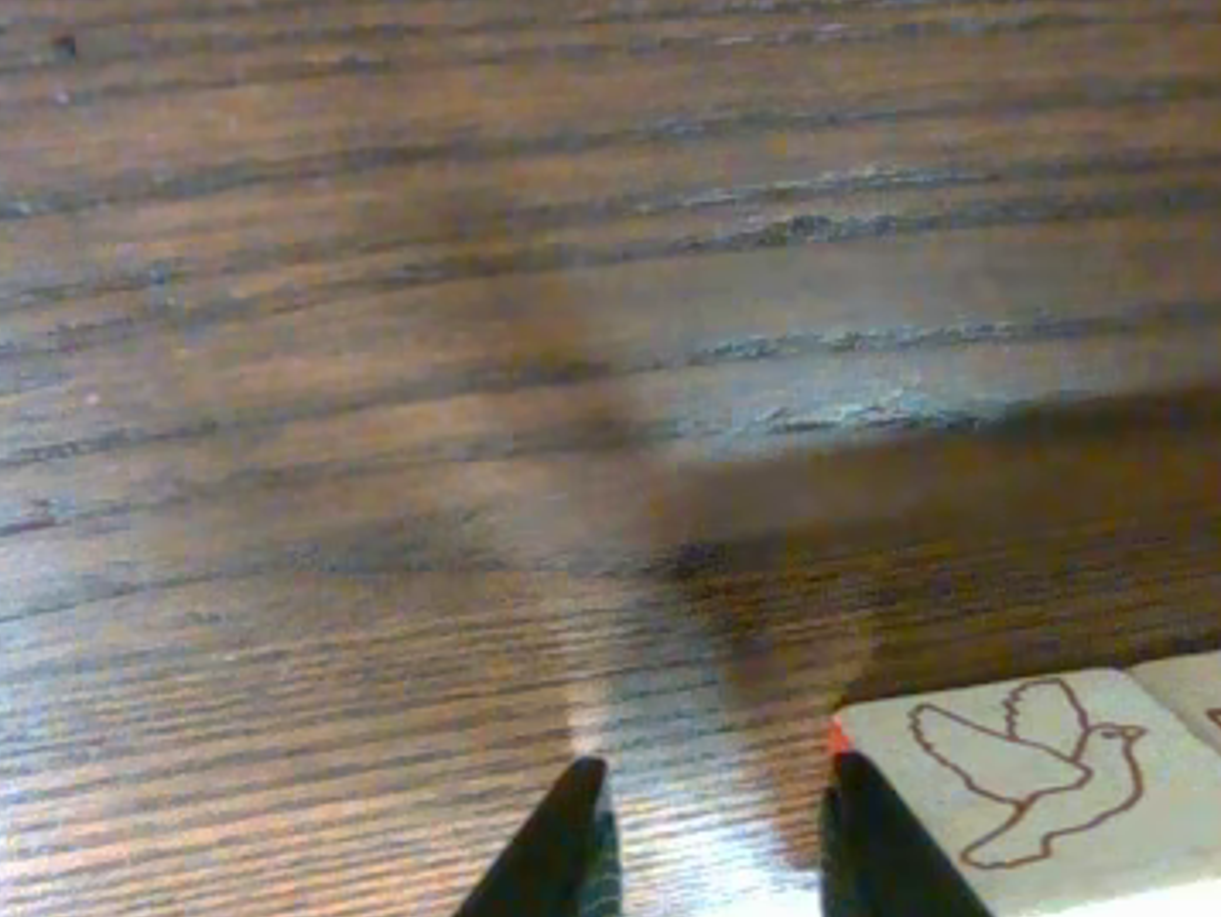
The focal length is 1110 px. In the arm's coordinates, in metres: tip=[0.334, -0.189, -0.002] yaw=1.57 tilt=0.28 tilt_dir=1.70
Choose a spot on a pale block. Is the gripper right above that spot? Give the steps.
Pale block: pixel (1137, 863)
Going straight down, the gripper lands at: (696, 747)
Gap right in the picture ≈ 0.026 m
Gap up in the picture ≈ 0.007 m (measured in the arm's xy plane; from this camera angle, the point appears below the landing spot)
Picture right, in the arm's axes = (cos(yaw), sin(yaw)) = (cos(1.57), sin(1.57)) = (0.001, 1.000)
Picture up, in the arm's axes = (-sin(yaw), cos(yaw)) = (-1.000, 0.001)
Move = gap right * picture right + gap up * picture up = 0.026 * (0.001, 1.000) + 0.007 * (-1.000, 0.001) = (-0.007, 0.026) m
New position = tip + move = (0.334, -0.189) + (-0.007, 0.026) = (0.327, -0.163) m
Distance to move = sqrt((-0.007)^2 + 0.026^2) = 0.027 m
Lined up (within 0.02 m)? 0.027 >= 0.02, so no
